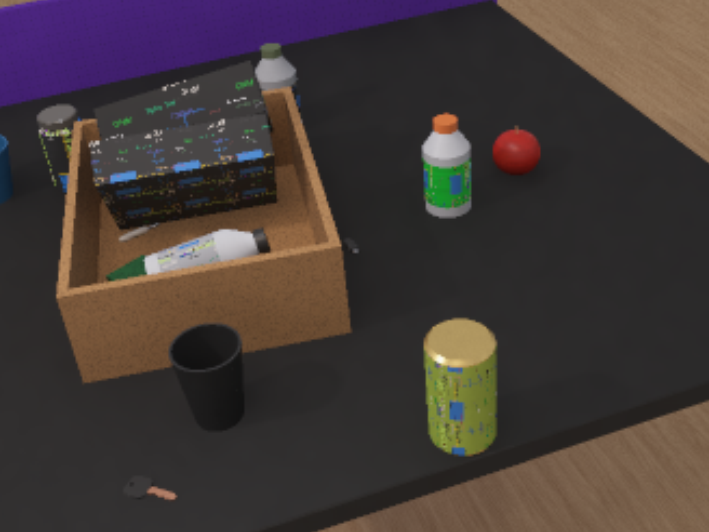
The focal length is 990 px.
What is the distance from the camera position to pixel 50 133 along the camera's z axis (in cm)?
136.3

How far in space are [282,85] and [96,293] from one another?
0.540 metres

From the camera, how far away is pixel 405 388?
3.431 ft

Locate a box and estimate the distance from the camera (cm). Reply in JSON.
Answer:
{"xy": [186, 171], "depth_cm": 117.6}

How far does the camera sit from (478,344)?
2.977 ft

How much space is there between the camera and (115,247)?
1.297 meters

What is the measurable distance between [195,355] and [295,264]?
0.462ft

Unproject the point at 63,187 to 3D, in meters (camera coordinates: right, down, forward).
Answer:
(-0.416, -0.113, 1.413)

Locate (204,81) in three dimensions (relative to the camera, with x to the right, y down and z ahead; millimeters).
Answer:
(-191, -235, 1249)

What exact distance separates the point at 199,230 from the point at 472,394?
534 millimetres

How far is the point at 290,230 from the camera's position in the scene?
1295 mm

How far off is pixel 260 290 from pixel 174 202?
258 mm

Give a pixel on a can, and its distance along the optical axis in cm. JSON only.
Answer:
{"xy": [461, 386], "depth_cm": 90.6}

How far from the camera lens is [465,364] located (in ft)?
2.927

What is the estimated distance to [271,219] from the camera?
1320mm

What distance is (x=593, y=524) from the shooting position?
6.360 ft
